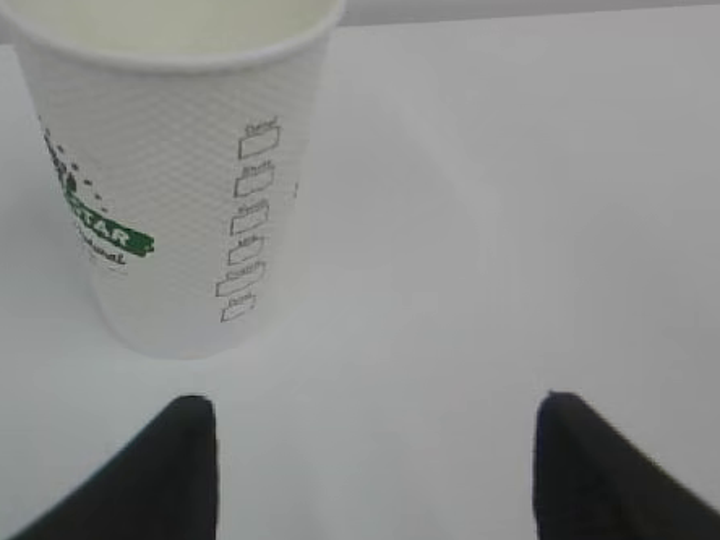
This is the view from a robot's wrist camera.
Which sits closer to the camera, pixel column 227, row 391 or the cup at column 167, row 125, in this frame?
Answer: cup at column 167, row 125
How far is pixel column 510, row 112 beyond pixel column 240, row 151 as seen from the camera in centimetres?
Answer: 18.9
What's the depth to pixel column 344, row 200 in centimetres?
Answer: 32.1
How far away from the viewer does pixel column 401, row 171 sit in centimetres?
Answer: 34.0
How far off is pixel column 308, row 232 from whoever took this picture in centimetres?
Answer: 30.5
How far off is pixel column 573, row 312 from whoever took this picture in centimetres?
Answer: 28.8
How far is the cup at column 167, row 125 located from pixel column 227, row 391 in centimetres?
Answer: 9.8
Estimate the distance that separates pixel column 308, row 232 and pixel column 344, row 200. Use centimetres.
Answer: 2.5
